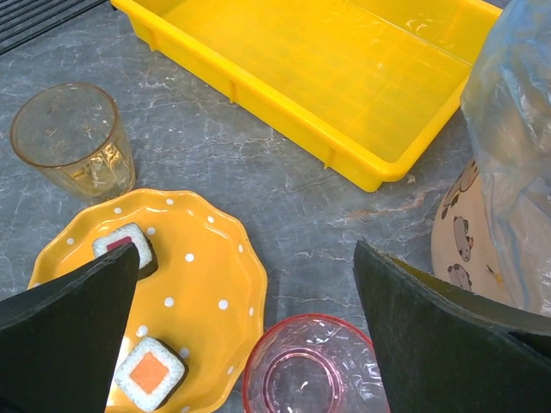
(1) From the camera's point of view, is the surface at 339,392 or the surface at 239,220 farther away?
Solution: The more distant is the surface at 239,220.
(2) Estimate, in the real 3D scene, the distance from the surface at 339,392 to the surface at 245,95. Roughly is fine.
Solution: About 278mm, straight-line.
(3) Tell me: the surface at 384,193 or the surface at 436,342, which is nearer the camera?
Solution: the surface at 436,342
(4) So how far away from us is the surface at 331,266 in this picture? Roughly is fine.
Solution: Roughly 333mm.
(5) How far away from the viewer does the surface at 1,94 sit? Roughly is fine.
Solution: 401mm from the camera.
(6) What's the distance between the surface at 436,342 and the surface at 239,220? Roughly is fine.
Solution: ~269mm
